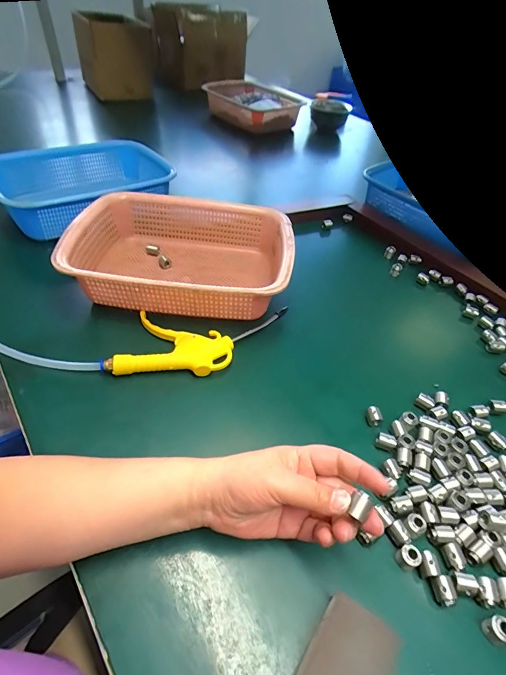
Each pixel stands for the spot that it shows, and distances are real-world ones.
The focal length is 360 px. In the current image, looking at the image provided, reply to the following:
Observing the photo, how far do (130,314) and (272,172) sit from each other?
0.823 m

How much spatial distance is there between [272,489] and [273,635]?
110mm

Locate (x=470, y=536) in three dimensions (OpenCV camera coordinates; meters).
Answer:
(0.188, 0.172, 0.312)

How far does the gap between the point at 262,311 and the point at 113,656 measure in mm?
357

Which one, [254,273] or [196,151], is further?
[196,151]

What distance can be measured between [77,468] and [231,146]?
962 millimetres

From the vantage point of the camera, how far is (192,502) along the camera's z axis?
0.269 m

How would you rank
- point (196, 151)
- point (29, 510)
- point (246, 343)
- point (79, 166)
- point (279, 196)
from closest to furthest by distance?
point (29, 510)
point (246, 343)
point (79, 166)
point (196, 151)
point (279, 196)

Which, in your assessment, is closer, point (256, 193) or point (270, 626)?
point (270, 626)

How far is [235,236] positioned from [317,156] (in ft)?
2.359

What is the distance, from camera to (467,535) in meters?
0.312

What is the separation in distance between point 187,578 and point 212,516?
0.059m

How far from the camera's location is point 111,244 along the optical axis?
0.555 meters

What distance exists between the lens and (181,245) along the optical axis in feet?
1.909

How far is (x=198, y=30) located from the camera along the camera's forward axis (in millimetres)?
1001

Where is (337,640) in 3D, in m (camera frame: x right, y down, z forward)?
(0.056, 0.201, 0.240)

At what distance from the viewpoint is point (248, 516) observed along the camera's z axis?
26.9 centimetres

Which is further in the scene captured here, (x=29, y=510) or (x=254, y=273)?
(x=254, y=273)

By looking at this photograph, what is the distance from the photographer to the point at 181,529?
0.911ft

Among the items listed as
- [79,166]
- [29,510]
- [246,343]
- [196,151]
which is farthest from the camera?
[196,151]

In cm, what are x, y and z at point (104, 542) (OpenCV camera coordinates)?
(-11.1, 15.4, 26.9)

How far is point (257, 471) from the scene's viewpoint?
0.262m

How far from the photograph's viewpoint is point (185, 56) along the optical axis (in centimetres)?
105.2
